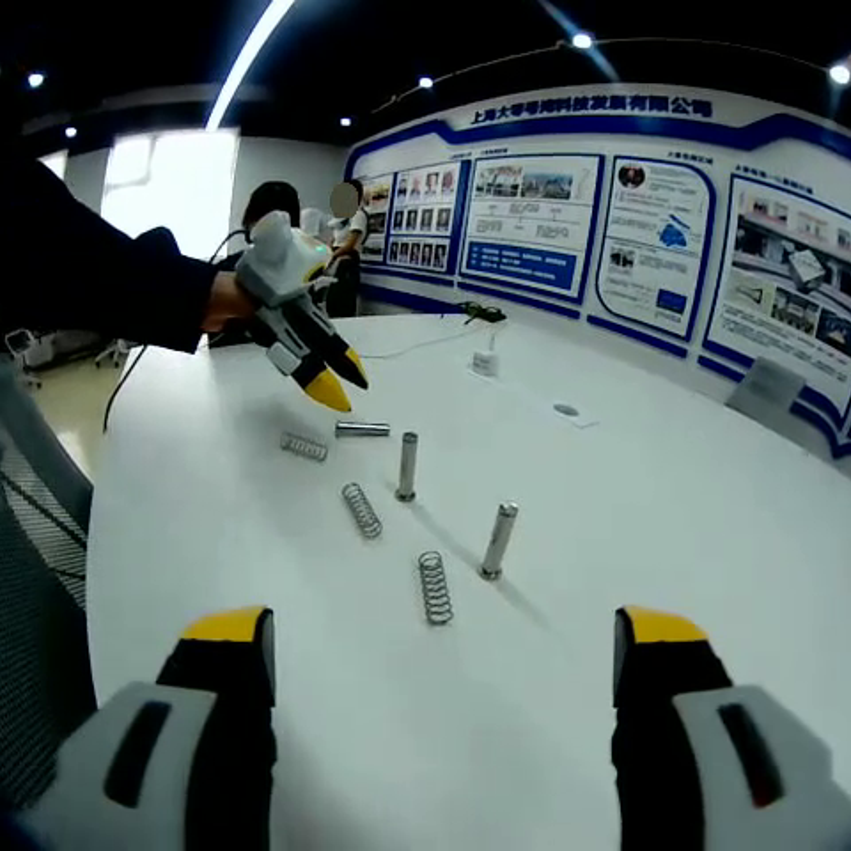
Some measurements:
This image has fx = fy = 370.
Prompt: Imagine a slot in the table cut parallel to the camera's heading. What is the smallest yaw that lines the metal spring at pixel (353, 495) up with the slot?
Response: 32°.

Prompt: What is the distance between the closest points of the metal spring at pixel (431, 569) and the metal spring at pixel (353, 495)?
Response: 36 mm.

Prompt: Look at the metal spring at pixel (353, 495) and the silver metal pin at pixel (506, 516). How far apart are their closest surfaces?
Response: 73 mm.

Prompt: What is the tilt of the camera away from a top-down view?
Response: 65°.

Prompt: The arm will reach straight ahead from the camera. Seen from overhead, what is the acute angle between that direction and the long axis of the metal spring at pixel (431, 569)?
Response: 9°.

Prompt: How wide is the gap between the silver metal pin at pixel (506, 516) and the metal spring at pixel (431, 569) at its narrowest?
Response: 26 mm.

